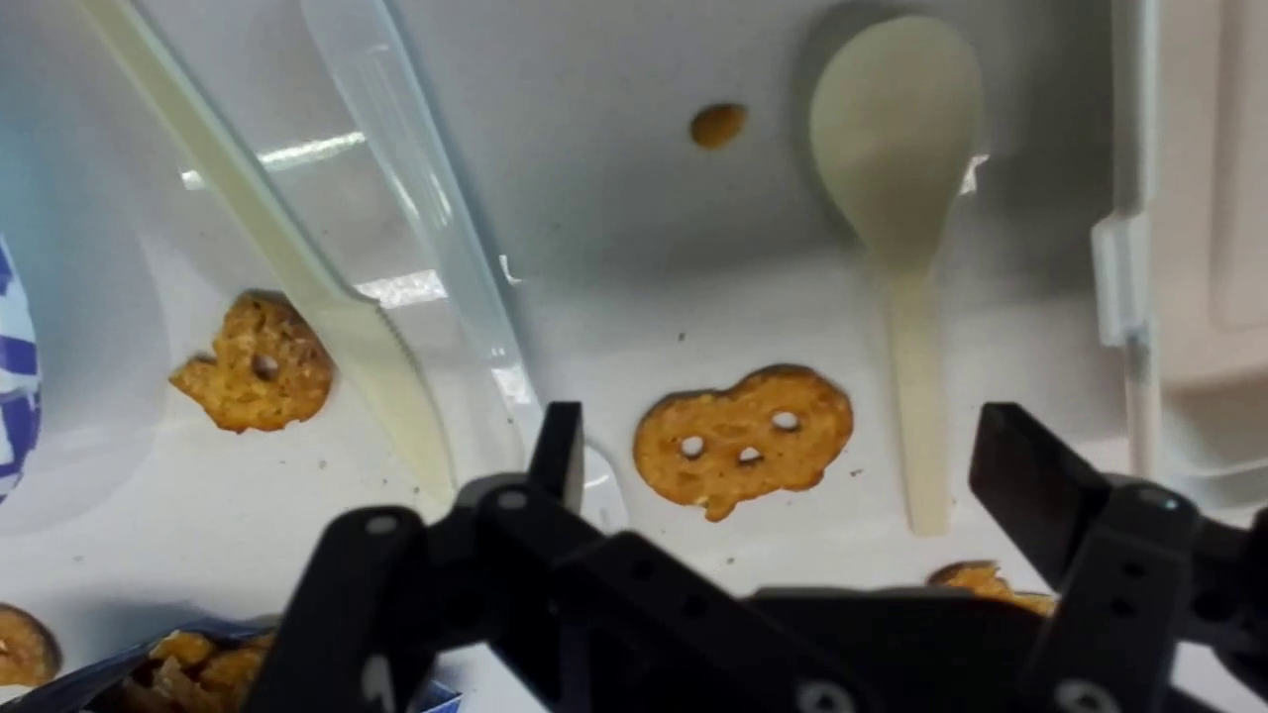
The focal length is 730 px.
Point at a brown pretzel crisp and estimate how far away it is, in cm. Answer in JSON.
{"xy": [732, 433], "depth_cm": 20.2}
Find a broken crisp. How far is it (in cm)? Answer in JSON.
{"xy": [285, 390], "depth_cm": 18.8}
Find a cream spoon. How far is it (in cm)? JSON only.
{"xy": [896, 130], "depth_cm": 16.7}
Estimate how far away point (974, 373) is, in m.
0.197
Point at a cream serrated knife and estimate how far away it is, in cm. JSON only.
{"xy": [382, 361], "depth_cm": 18.9}
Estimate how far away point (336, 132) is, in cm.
16.4
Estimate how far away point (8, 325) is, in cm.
14.6
